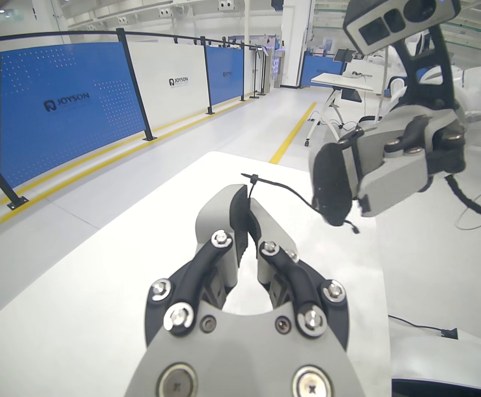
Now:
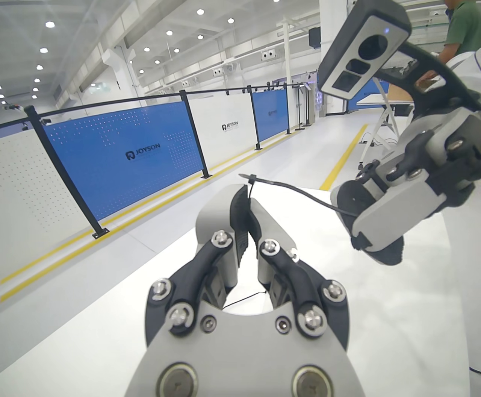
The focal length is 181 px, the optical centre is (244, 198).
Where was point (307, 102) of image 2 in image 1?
[264, 68]
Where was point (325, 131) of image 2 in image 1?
[278, 103]
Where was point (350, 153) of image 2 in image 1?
[299, 129]
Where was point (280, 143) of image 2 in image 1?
[233, 109]
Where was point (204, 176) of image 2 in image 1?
[147, 138]
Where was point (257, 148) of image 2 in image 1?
[209, 112]
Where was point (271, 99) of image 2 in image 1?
[226, 58]
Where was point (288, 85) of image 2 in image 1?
[246, 46]
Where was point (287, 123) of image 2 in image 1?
[242, 89]
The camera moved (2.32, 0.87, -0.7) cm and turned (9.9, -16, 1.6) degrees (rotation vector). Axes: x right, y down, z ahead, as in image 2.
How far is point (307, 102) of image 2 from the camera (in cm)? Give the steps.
In image 1: (264, 68)
Lens distortion: small
Corrected for the turn = (264, 68) rotated by (-9.9, 16, -1.6) degrees = (310, 103)
Parallax in x = 310 - 307 = 3 px, too small to triangulate
Depth by eye ≈ 455.6 cm
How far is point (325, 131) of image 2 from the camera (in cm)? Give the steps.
In image 1: (278, 103)
Lens distortion: small
Corrected for the turn = (278, 103) rotated by (-9.9, 16, -1.6) degrees = (328, 132)
Parallax in x = 328 - 325 = 3 px, too small to triangulate
Depth by eye ≈ 402.1 cm
